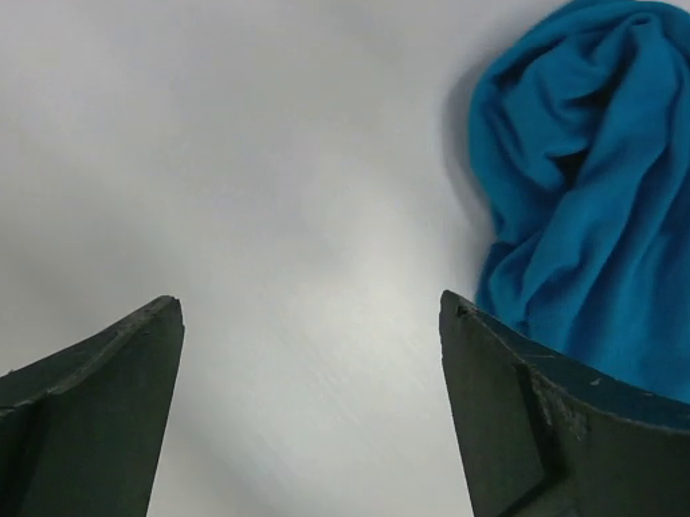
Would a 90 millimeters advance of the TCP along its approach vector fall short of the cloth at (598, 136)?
Yes.

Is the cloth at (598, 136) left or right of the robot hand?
Right.

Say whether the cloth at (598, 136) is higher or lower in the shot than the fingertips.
Higher.

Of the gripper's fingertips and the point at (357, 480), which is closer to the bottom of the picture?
The point at (357, 480).

